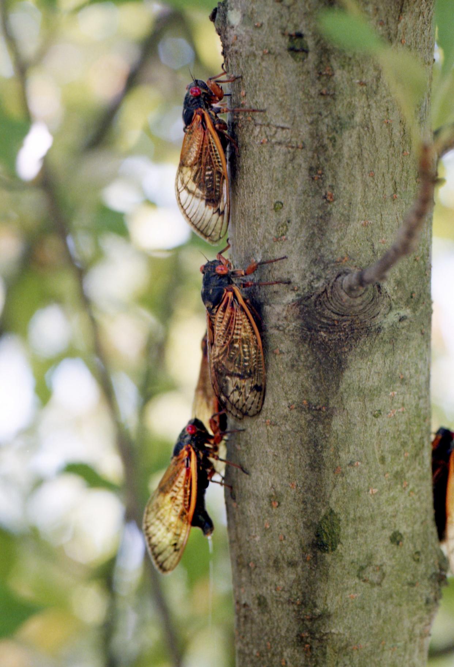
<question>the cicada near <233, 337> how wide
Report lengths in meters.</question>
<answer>0.012</answer>
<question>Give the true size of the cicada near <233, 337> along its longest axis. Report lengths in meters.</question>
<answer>0.038</answer>
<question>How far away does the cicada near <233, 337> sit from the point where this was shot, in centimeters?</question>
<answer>19.6</answer>
